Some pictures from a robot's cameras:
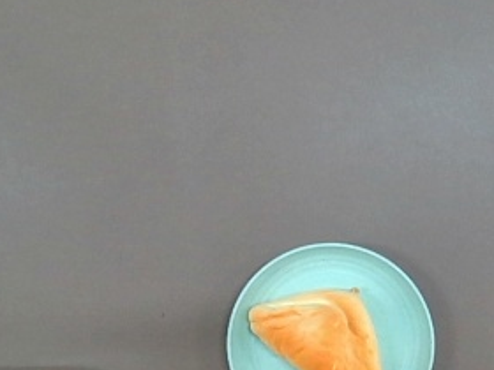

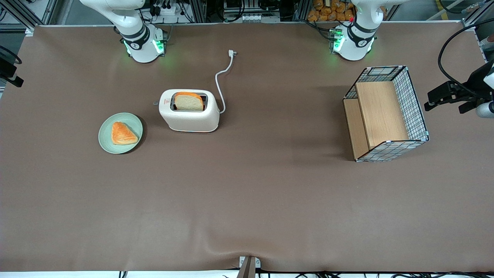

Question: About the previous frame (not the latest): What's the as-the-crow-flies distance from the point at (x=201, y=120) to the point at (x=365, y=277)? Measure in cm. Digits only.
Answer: 21.9

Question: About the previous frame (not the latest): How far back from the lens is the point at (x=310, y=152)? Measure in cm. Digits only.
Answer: 66.5

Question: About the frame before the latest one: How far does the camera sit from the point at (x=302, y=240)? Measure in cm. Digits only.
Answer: 66.5

